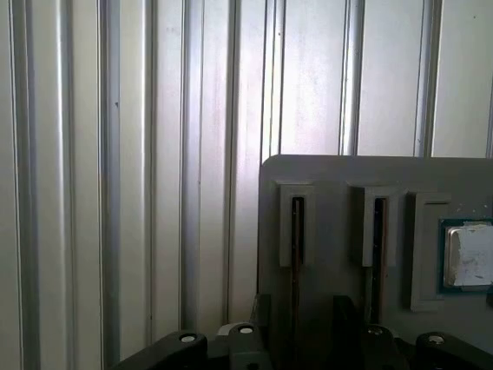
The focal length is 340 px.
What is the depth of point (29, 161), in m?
0.167
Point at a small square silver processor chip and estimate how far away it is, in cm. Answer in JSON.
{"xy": [477, 245], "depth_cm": 16.2}
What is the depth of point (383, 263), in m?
0.151
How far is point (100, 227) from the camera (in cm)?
17.1
